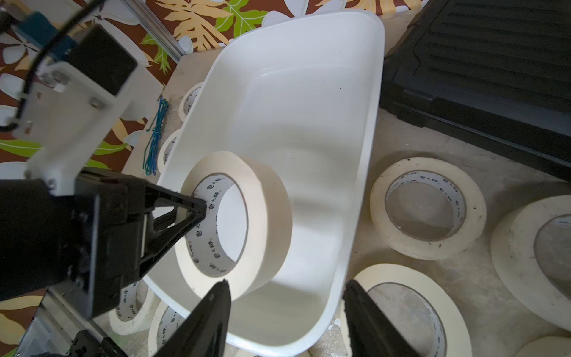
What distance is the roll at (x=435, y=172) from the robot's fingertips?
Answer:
Looks like 245mm.
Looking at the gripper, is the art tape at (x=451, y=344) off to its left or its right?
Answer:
Right for the art tape at (x=451, y=344).
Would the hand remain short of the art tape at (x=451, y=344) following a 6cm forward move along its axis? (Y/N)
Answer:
N.
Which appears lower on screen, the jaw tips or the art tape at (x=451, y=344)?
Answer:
The art tape at (x=451, y=344) is lower in the photo.
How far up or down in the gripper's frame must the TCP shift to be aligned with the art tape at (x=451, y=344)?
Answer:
It's 129mm down in the gripper's frame.
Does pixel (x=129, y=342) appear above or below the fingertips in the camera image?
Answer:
Pixel (x=129, y=342) appears below the fingertips in the camera image.
